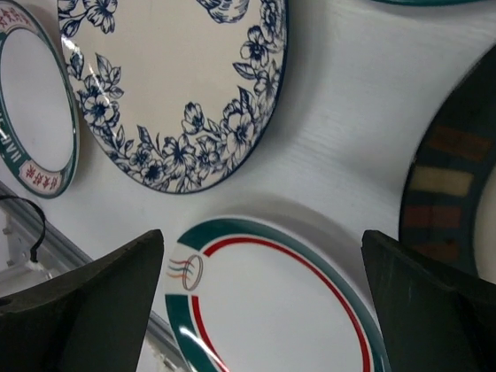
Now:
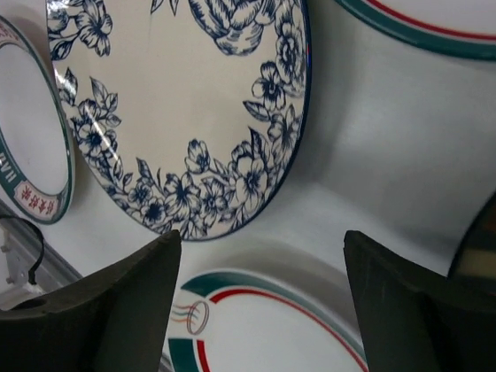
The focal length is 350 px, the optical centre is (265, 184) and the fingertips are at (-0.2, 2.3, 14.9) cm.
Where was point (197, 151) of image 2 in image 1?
[192, 113]
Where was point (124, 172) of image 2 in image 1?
[126, 139]
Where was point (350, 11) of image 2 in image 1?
out of view
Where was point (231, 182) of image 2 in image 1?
[223, 137]
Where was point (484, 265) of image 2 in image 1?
[431, 180]
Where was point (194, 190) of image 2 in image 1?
[190, 150]
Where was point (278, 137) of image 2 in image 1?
[263, 90]
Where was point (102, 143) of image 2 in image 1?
[106, 114]
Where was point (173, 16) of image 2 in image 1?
out of view
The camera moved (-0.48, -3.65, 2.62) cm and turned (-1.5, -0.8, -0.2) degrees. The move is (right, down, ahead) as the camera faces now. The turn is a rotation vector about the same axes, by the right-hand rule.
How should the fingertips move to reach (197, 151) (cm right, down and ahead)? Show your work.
In image 1: (192, 113)
Lens distortion: small
Without the rotation = (192, 113) rotated by (1.5, 0.8, 0.2) degrees = (197, 103)
Parallax in y = 103 - 151 = -48 px
Pixels from centre = 103 - 184 = -81 px
Depth = (focal length · move down - pixels from centre · move ahead) / parallax = (350 · (-3.65) - (-81) · 2.62) / (-48) = (-1277.5 - (-212.22)) / (-48) = -1065.28 / (-48) = 22.2 cm
Right of the camera = (x - centre x) · depth / focal length = (197 - 265) · 22.2 / 350 = -4.3 cm
Down from the camera = (y - centre y) · depth / focal length = (151 - 184) · 22.2 / 350 = -2.1 cm
Offset = (right, down, depth) - fingertips = (-4.3, -2.1, 22.2) - (-0.2, 2.3, 14.9) = (-4.1, -4.4, 7.3) cm
Between the fingers? no
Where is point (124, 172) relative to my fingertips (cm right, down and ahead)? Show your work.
In image 1: (126, 139)
Lens distortion: small
Without the rotation = (126, 139) rotated by (1.5, 0.8, 0.2) degrees = (131, 129)
Parallax in y = 129 - 172 = -43 px
Pixels from centre = 129 - 184 = -55 px
Depth = (focal length · move down - pixels from centre · move ahead) / parallax = (350 · (-3.65) - (-55) · 2.62) / (-43) = (-1277.5 - (-144.1)) / (-43) = -1133.4 / (-43) = 26.4 cm
Right of the camera ≈ -10.8 cm
Down from the camera ≈ -1.0 cm
Offset = (right, down, depth) - fingertips = (-10.8, -1.0, 26.4) - (-0.2, 2.3, 14.9) = (-10.6, -3.3, 11.5) cm
Between the fingers? no
